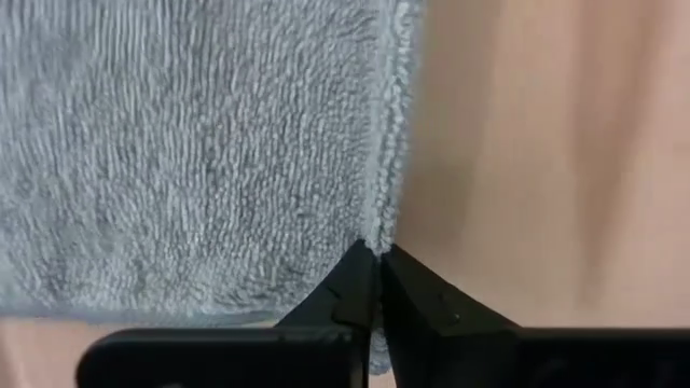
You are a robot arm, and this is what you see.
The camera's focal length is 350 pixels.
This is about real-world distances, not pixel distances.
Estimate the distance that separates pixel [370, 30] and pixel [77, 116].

My estimate is 9.0 centimeters.

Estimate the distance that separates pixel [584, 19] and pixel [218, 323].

My estimate is 15.5 centimeters.

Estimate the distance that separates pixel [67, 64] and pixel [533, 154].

My estimate is 14.6 centimeters.

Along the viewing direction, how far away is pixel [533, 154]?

Maybe 11.7 centimeters.

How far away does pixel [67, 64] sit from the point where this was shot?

Its depth is about 9.9 centimeters.

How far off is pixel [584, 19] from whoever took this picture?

Maybe 10.9 centimeters.

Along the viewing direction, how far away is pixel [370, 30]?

Pixel [370, 30] sits about 10.3 centimeters away.

